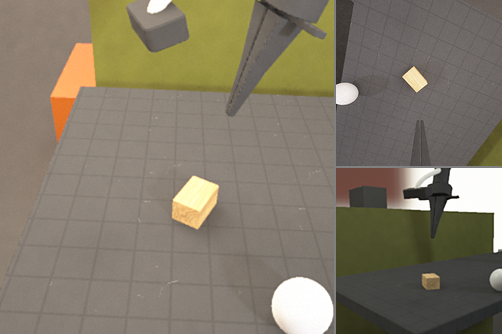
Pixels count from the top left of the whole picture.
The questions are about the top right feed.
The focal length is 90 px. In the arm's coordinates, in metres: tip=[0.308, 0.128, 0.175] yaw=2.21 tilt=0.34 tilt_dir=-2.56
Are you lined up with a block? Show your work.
Block: pixel (415, 79)
Where the gripper would land: (419, 89)
Error right in the image ≈ -0.008 m
Error up in the image ≈ 0.040 m
Image right, in the arm's axes = (cos(yaw), sin(yaw)) = (cos(2.21), sin(2.21)) = (-0.597, 0.803)
Image up, in the arm's axes = (-sin(yaw), cos(yaw)) = (-0.803, -0.597)
Move = error right * image right + error up * image up = -0.008 * (-0.597, 0.803) + 0.040 * (-0.803, -0.597) = (-0.027, -0.030) m
Target = tip + move = (0.308, 0.128) + (-0.027, -0.030) = (0.281, 0.098) m
Distance to move = sqrt((-0.027)^2 + (-0.030)^2) = 0.040 m
Lined up (within 0.02 m)? 0.040 >= 0.02, so no
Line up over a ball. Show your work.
Ball: pixel (346, 93)
Where the gripper would land: (419, 89)
Error right in the image ≈ -0.172 m
Error up in the image ≈ 0.012 m (measured parallel to the ground, though from here the point appears below the landing spot)
Image right, in the arm's axes = (cos(yaw), sin(yaw)) = (cos(2.21), sin(2.21)) = (-0.597, 0.803)
Image up, in the arm's axes = (-sin(yaw), cos(yaw)) = (-0.803, -0.597)
Move = error right * image right + error up * image up = -0.172 * (-0.597, 0.803) + 0.012 * (-0.803, -0.597) = (0.093, -0.145) m
Target = tip + move = (0.308, 0.128) + (0.093, -0.145) = (0.401, -0.017) m
Distance to move = sqrt(0.093^2 + (-0.145)^2) = 0.172 m
Lined up before moving (within 0.02 m)? 0.172 >= 0.02, so no
